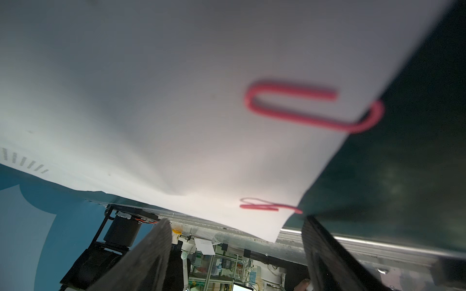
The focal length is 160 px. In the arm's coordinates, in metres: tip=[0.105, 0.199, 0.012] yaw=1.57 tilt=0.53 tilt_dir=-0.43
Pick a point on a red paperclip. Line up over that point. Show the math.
Red paperclip: at (270, 206)
Where the gripper would land: (239, 205)
Gap right in the picture ~ 0.017 m
Gap up in the picture ~ 0.012 m
Picture right, in the arm's axes = (cos(yaw), sin(yaw)) = (cos(1.57), sin(1.57)) = (0.001, 1.000)
Picture up, in the arm's axes = (-sin(yaw), cos(yaw)) = (-1.000, 0.001)
Move = gap right * picture right + gap up * picture up = 0.017 * (0.001, 1.000) + 0.012 * (-1.000, 0.001) = (-0.012, 0.017) m
Goal = tip + move = (0.105, 0.199) + (-0.012, 0.017) = (0.093, 0.216) m
Distance to move = sqrt((-0.012)**2 + 0.017**2) = 0.021 m
Lined up already (within 0.02 m)? 0.021 >= 0.02, so no
